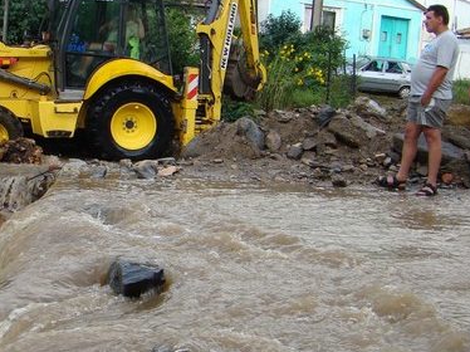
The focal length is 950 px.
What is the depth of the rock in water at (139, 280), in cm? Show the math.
Edges: (107, 273), (165, 283)
True span: about 35.1 cm
Span in pixels = sqrt((165 - 107)^2 + (283 - 273)^2) = 59 px
Depth = focal length * true span / span in pixels = 950 * 35.1 / 59 = 565.2 cm
